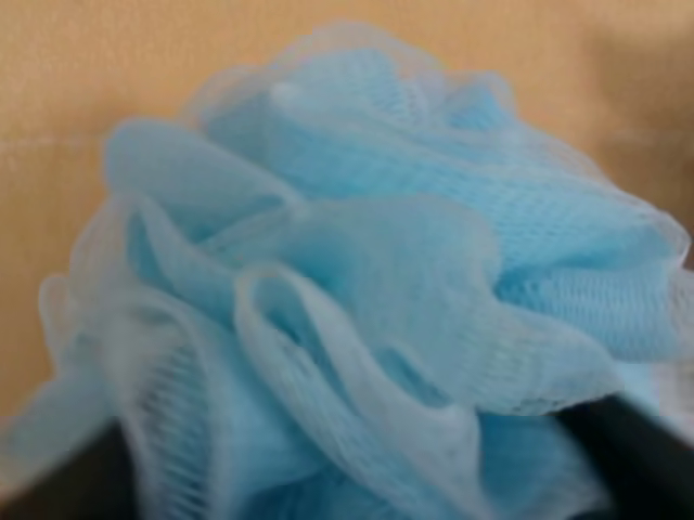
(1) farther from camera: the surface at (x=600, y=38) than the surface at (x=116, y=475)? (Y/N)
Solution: Y
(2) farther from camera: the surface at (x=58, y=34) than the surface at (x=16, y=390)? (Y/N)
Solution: Y
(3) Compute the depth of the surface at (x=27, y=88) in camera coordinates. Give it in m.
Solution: 0.210 m
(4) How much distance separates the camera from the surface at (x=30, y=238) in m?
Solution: 0.197 m
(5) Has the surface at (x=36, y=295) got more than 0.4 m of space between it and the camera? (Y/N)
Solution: N
